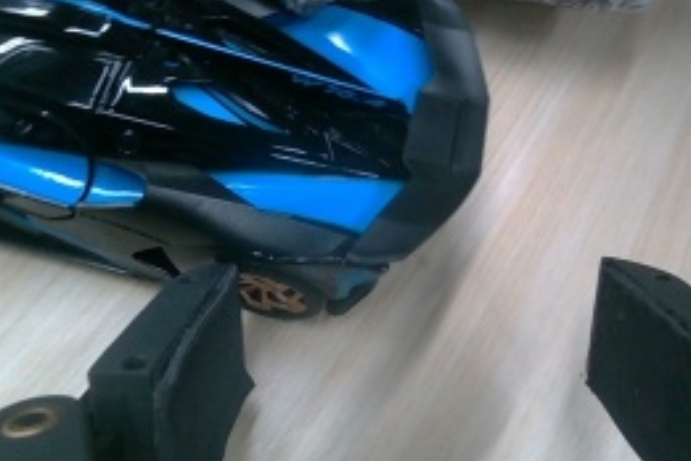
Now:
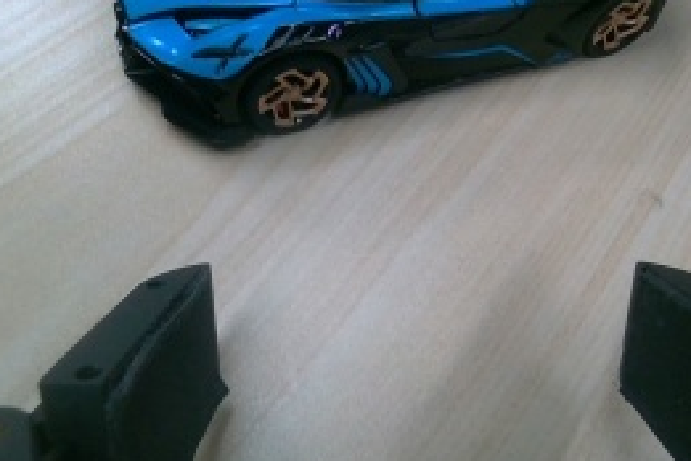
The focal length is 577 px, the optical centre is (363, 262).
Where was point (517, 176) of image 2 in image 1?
hidden
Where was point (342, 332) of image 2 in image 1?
hidden
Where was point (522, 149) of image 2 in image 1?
hidden
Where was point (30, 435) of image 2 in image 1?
on the gripper
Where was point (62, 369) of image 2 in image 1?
on the gripper
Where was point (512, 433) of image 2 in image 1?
out of view
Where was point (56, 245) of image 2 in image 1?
out of view
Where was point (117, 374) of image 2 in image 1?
on the gripper
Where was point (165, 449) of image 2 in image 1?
on the gripper
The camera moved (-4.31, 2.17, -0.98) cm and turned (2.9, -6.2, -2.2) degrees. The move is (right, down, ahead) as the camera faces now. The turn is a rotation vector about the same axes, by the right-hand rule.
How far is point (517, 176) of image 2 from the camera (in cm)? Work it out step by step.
Match in image 1: hidden, so can't triangulate
Depth by eye ≈ 13.8 cm
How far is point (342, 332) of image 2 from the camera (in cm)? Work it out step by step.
Match in image 1: hidden, so can't triangulate
Depth by eye ≈ 11.6 cm
